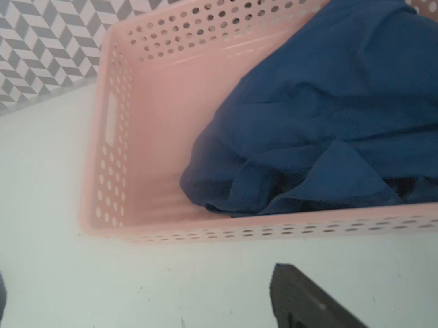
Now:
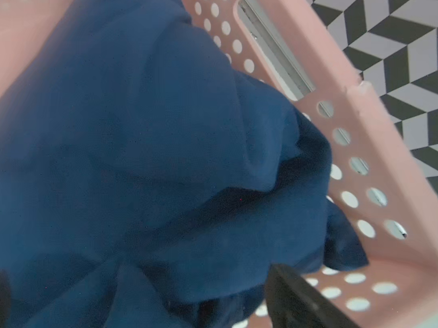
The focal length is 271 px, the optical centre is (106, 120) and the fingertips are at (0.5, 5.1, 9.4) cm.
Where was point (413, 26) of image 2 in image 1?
out of view
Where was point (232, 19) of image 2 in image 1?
out of view
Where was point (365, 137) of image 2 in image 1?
out of view
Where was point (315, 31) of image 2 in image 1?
out of view
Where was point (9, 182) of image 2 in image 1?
[255, 107]
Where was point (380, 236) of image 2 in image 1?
out of view
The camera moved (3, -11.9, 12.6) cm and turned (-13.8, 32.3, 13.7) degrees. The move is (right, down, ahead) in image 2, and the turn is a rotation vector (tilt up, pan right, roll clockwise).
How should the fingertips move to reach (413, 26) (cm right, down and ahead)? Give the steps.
In image 1: out of view, so can't triangulate
Estimated depth ≈ 19.8 cm
Right of the camera ≈ 22.5 cm
Down from the camera ≈ -6.5 cm
From the fingertips = (right, down, depth) - fingertips = (22.5, -6.5, 19.8) - (0.5, 5.1, 9.4) = (22.0, -11.6, 10.4) cm
Would the fingertips close on that exact spot? no
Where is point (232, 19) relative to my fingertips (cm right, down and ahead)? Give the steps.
In image 1: out of view, so can't triangulate
Estimated depth ≈ 18.0 cm
Right of the camera ≈ 8.3 cm
Down from the camera ≈ -6.3 cm
From the fingertips = (right, down, depth) - fingertips = (8.3, -6.3, 18.0) - (0.5, 5.1, 9.4) = (7.8, -11.4, 8.6) cm
Would the fingertips close on that exact spot? no
